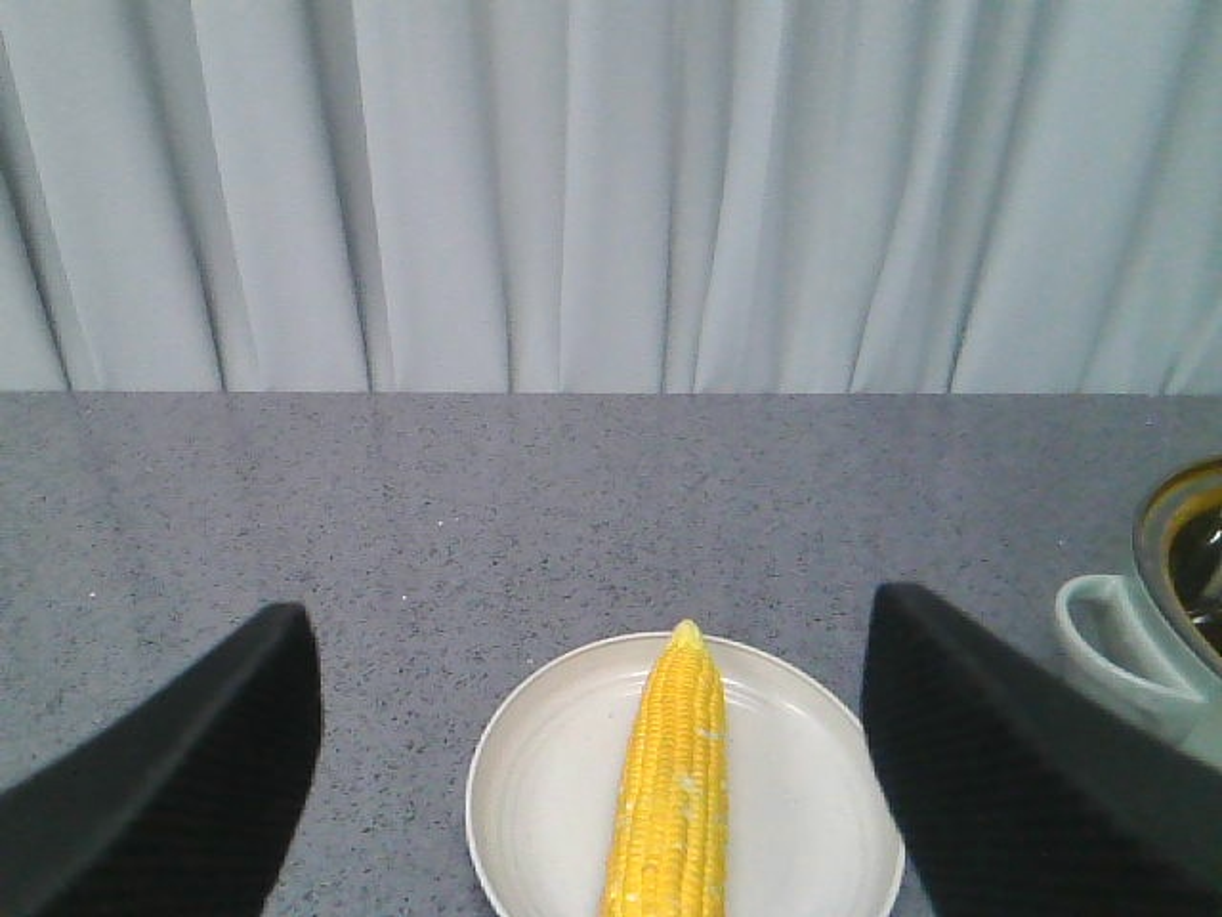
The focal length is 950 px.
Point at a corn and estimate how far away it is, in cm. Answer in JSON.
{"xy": [669, 845], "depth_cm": 37.9}
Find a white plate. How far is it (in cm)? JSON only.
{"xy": [816, 851], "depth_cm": 42.7}
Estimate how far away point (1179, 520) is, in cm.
44.0
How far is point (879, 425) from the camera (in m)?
0.754
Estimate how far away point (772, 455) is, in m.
0.718
